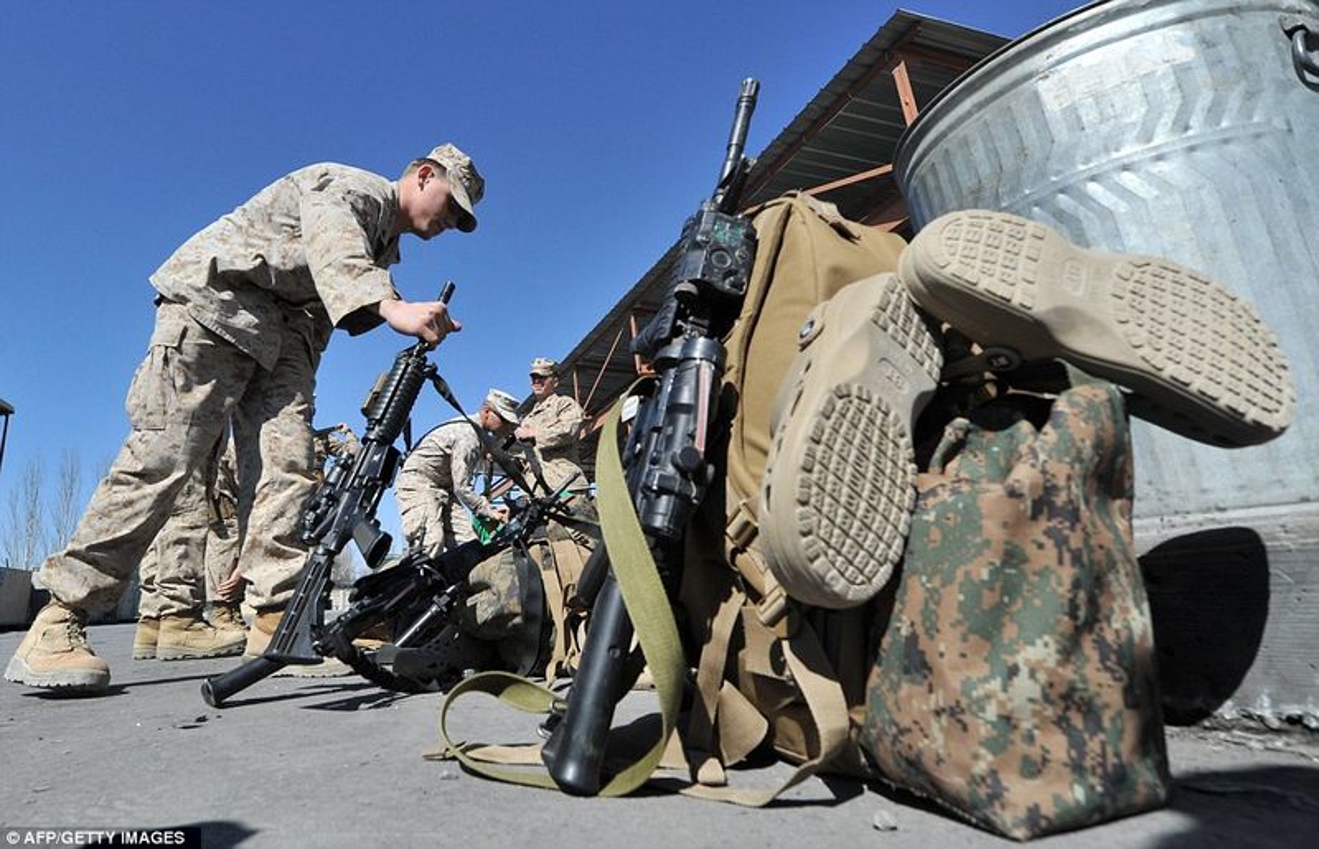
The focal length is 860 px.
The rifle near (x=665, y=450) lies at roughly 989 mm from the camera.
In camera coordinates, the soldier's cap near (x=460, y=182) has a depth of 1946 mm.
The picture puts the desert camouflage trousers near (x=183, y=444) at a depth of 1695 mm.
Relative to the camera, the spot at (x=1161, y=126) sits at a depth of 1166 mm.
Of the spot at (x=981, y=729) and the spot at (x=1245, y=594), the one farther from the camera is the spot at (x=1245, y=594).
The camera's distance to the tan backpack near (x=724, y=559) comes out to 1003 mm.
